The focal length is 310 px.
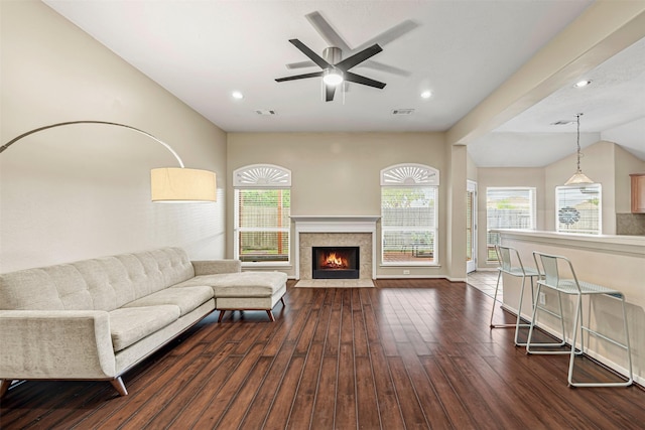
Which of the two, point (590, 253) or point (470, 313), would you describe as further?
point (470, 313)

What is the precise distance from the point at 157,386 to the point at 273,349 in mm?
1021

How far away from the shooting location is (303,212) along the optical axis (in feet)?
20.9

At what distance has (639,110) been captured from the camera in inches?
195

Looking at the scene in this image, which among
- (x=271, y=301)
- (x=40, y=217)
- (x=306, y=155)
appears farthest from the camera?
(x=306, y=155)

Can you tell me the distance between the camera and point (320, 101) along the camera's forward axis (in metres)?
4.65

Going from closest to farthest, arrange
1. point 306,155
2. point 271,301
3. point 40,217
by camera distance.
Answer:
point 40,217, point 271,301, point 306,155

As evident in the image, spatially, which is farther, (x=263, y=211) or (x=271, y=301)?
(x=263, y=211)

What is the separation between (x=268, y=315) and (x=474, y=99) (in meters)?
4.24

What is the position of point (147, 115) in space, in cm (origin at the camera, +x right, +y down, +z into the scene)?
(-219, -125, 384)

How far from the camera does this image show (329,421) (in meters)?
1.95

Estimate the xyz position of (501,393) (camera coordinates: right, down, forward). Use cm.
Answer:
(132, 131, 225)

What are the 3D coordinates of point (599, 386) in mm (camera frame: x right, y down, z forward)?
(2098, 1299, 2322)

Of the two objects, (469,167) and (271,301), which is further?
(469,167)

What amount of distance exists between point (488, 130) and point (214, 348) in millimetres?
4971

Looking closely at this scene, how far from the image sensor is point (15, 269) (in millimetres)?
2342

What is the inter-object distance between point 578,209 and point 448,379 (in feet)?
22.1

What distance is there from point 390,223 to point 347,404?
15.0 ft

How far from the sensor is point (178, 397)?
2219 millimetres

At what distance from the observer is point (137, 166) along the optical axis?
3650 mm

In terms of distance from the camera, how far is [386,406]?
2105 mm

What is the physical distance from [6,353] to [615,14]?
493 cm

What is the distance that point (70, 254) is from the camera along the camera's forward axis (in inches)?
110
